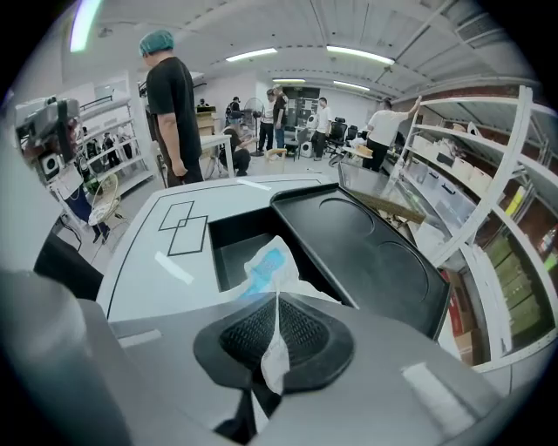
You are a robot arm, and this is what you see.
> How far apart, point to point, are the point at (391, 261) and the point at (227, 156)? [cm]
Around 186.4 cm
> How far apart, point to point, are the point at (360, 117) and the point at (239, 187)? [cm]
Around 696.9 cm
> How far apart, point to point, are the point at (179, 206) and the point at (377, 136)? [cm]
Around 270.2 cm
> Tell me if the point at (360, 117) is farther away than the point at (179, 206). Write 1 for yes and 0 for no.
1
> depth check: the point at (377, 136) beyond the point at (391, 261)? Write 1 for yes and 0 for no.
1
